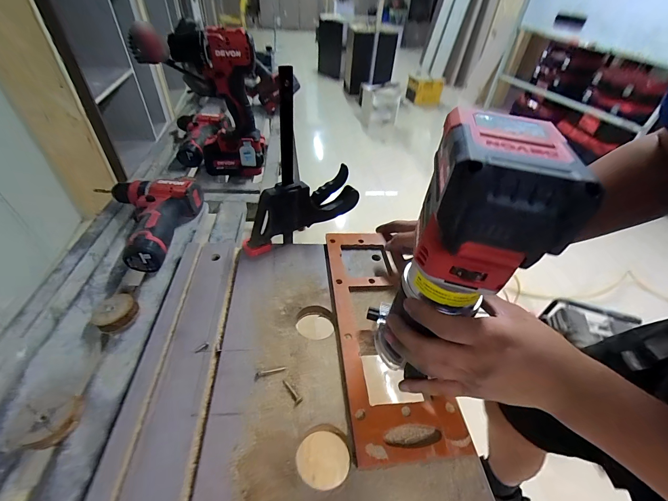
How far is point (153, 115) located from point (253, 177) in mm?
1909

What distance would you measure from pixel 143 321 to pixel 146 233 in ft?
0.402

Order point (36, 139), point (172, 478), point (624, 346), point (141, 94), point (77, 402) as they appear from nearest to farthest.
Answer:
point (172, 478) → point (77, 402) → point (624, 346) → point (36, 139) → point (141, 94)

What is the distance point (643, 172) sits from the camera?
1.175 ft

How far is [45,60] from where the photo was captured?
115.6cm

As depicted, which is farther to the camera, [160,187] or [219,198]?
[219,198]

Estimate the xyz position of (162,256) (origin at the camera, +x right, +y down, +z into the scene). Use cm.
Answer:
(-24.1, 0.8, 43.3)

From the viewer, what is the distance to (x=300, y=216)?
47.6cm

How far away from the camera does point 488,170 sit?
0.537 feet

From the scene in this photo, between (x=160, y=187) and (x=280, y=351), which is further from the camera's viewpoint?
(x=160, y=187)

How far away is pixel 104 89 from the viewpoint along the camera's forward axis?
1685 mm

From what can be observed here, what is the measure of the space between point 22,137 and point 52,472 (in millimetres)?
1588

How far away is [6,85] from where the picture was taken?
3.752 feet

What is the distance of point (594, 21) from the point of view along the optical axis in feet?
6.201

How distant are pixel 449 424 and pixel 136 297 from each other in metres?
0.408

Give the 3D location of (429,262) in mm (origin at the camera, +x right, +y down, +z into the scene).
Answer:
(73, 9, 235)

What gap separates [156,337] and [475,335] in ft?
1.086

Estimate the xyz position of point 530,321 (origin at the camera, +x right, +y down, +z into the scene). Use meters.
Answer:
(0.173, 0.063, 0.273)

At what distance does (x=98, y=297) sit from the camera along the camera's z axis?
1.326 ft

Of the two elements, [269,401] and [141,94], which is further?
[141,94]

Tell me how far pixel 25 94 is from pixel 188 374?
1532 mm

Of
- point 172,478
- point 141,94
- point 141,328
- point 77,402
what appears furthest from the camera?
point 141,94

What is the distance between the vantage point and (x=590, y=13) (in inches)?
74.04
